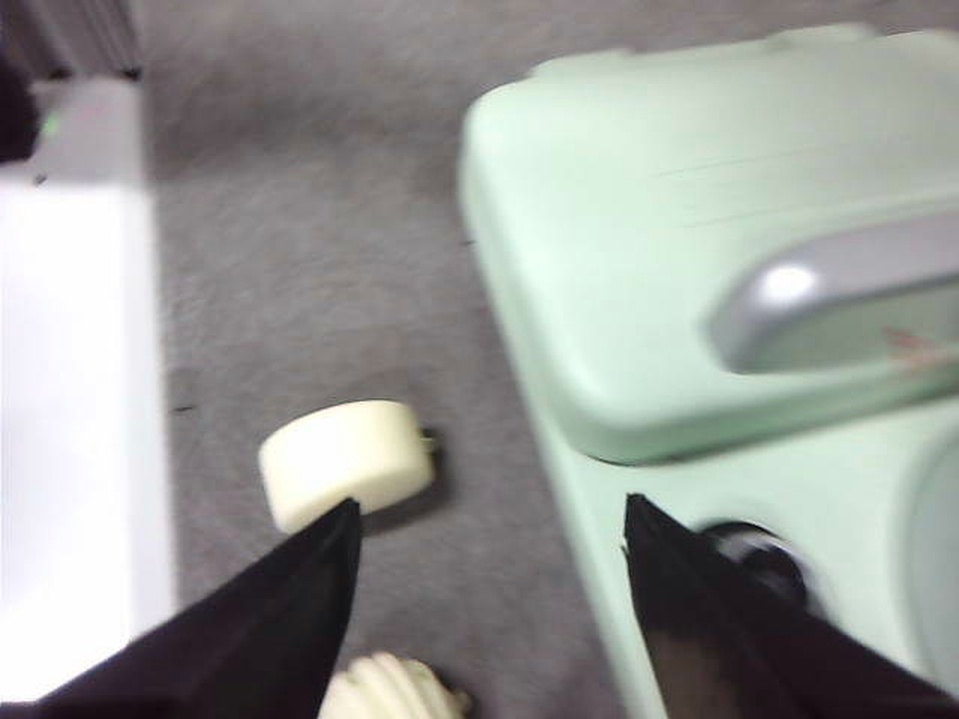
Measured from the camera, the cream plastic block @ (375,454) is 258 mm away.
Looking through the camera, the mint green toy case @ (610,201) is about 252 mm away.
